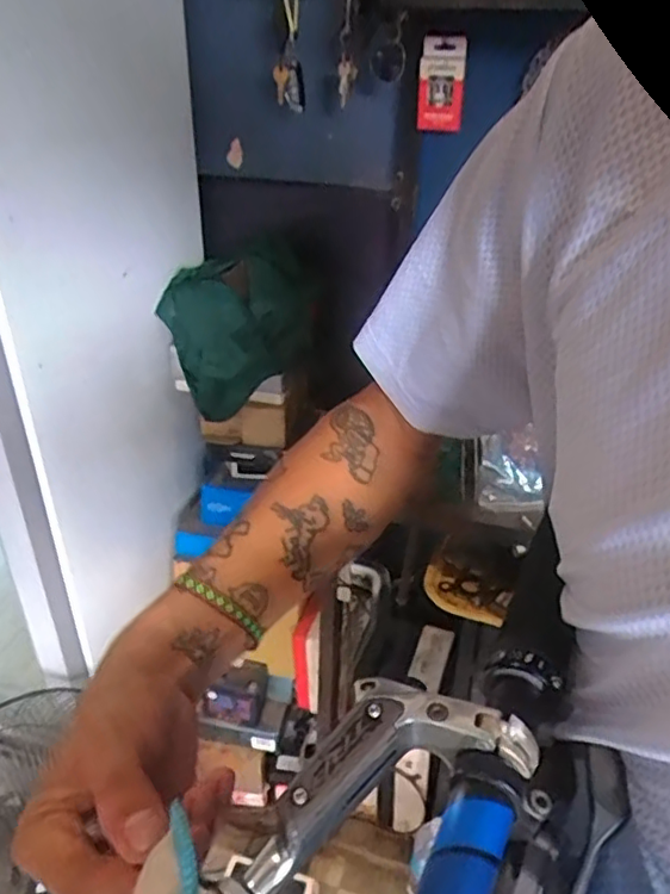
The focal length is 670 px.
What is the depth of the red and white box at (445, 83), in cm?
96.4
